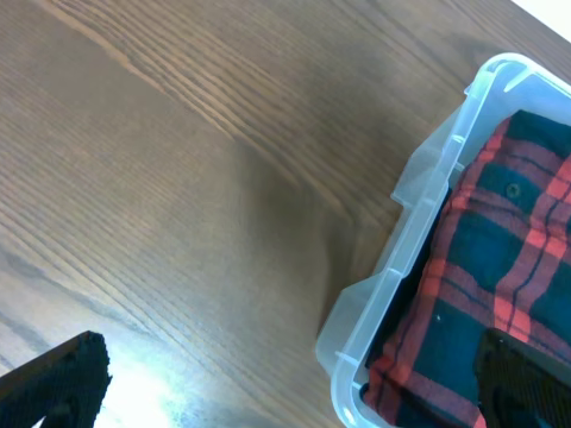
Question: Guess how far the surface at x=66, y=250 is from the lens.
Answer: It's about 12.6 inches away.

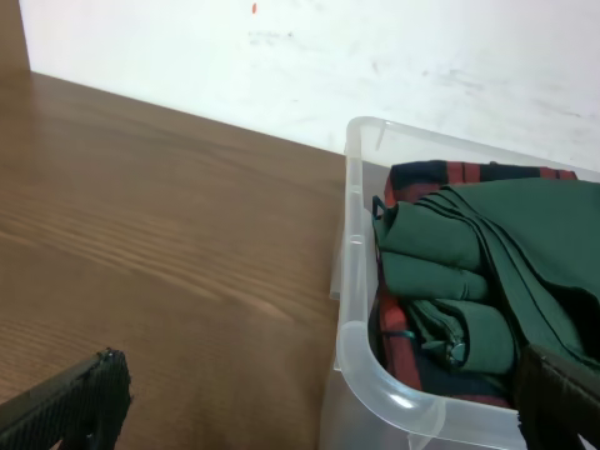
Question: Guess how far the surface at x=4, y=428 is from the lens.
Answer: It's about 2.5 inches away.

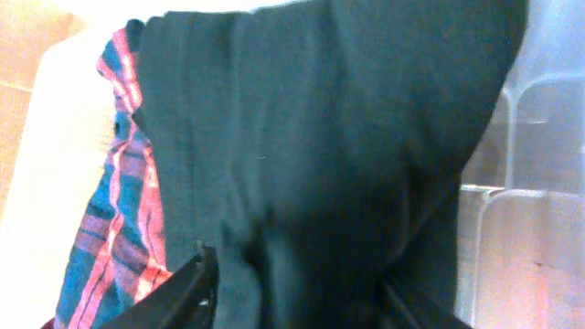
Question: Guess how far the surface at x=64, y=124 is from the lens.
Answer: It's about 11.1 inches away.

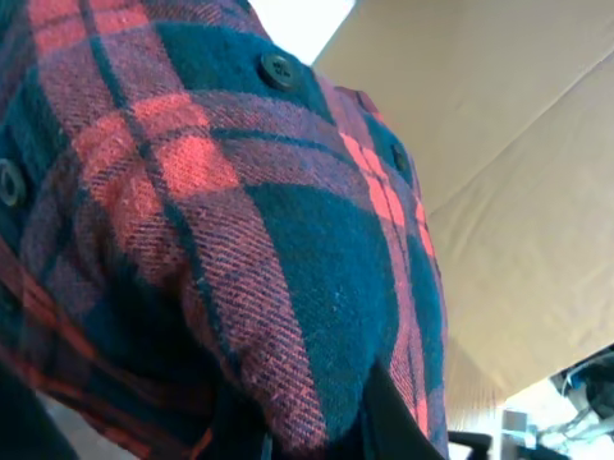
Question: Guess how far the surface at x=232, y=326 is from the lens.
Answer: It's about 2.8 inches away.

